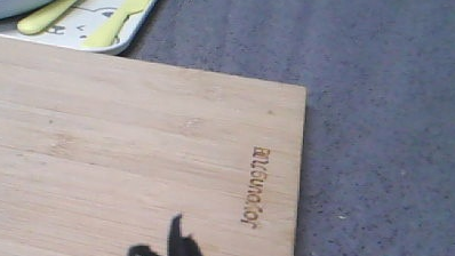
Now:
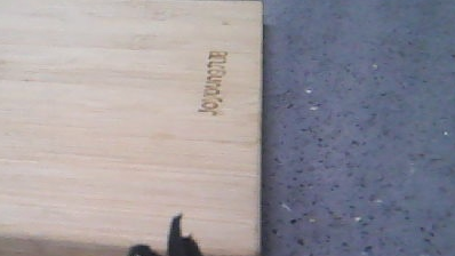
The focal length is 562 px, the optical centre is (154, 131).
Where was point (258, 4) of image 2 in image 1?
[302, 89]
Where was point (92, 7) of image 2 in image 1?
[149, 75]
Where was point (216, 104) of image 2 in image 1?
[256, 215]
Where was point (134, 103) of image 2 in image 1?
[184, 204]
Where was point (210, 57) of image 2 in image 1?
[254, 155]
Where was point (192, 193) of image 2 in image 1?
out of view
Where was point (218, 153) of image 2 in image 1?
out of view
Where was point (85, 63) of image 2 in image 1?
[142, 148]
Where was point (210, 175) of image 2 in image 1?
out of view
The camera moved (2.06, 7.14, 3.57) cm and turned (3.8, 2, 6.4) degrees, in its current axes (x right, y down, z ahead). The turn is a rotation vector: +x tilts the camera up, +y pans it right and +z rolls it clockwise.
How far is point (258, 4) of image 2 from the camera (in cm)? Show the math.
Same point in image 1: (302, 89)
Lens distortion: small
Without the rotation = (302, 89) rotated by (-3.8, -2, -6.4) degrees = (277, 112)
Shift in y = 112 - 4 = 108 px
Pixels from centre = 112 - 131 = -19 px
Depth = (focal length × move down - pixels from centre × move ahead) / shift = (562 × 7.14 - (-19) × 3.57) / 108 = (4012.68 - (-67.83)) / 108 = 4080.51 / 108 = 37.8 cm
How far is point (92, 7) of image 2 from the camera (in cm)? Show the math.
Same point in image 1: (149, 75)
Lens distortion: small
Without the rotation = (149, 75) rotated by (-3.8, -2, -6.4) degrees = (125, 114)
Shift in y = 114 - 7 = 107 px
Pixels from centre = 114 - 131 = -17 px
Depth = (focal length × move down - pixels from centre × move ahead) / shift = (562 × 7.14 - (-17) × 3.57) / 107 = (4012.68 - (-60.69)) / 107 = 4073.37 / 107 = 38.1 cm
